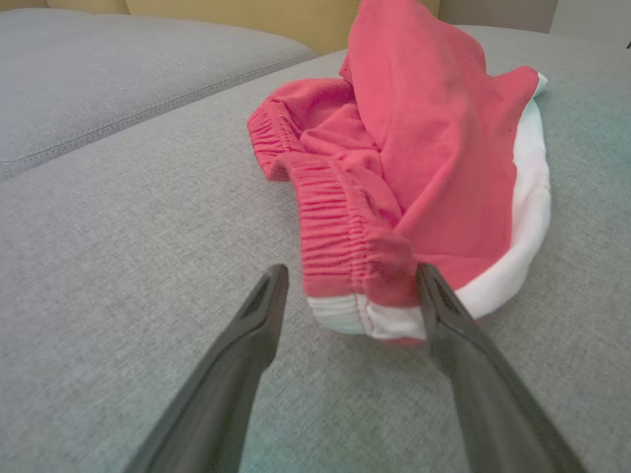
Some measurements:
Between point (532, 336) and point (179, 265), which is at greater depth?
Point (179, 265)
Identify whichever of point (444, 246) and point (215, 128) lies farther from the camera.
Point (215, 128)
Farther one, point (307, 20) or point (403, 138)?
Point (307, 20)
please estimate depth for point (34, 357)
0.126 m
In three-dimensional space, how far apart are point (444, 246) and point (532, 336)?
0.050 m
